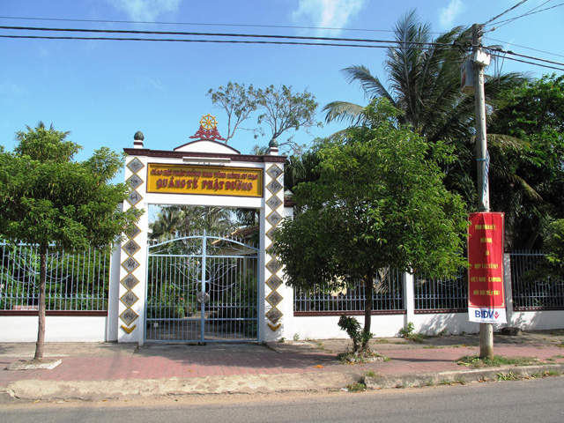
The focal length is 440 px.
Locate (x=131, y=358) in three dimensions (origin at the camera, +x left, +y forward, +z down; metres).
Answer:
(3.03, 8.94, 2.96)

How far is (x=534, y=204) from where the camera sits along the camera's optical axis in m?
14.7

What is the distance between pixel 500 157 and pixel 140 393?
12.2m

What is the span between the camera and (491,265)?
8.59m

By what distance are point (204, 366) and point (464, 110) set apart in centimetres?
1078

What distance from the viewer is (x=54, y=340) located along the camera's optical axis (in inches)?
407

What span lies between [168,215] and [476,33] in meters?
28.6

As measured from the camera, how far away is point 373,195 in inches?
317

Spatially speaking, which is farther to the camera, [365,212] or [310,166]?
[310,166]

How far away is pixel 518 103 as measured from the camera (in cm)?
1461

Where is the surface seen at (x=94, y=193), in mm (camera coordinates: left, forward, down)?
(3375, 7992, -326)

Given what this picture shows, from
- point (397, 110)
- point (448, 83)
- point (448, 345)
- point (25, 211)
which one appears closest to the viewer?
point (25, 211)

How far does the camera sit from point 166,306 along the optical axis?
35.2 feet

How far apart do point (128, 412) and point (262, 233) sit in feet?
20.3

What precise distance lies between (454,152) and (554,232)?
12.0ft

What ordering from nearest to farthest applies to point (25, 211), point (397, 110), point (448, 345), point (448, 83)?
point (25, 211) → point (397, 110) → point (448, 345) → point (448, 83)

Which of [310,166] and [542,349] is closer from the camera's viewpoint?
[542,349]

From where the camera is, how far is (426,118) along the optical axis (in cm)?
1427

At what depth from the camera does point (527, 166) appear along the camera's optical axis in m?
14.4

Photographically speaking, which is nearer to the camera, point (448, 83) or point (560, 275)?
point (560, 275)

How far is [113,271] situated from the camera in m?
10.6

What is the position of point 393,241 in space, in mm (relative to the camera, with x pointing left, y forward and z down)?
(-1967, 7824, 536)

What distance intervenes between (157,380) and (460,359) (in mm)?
5789
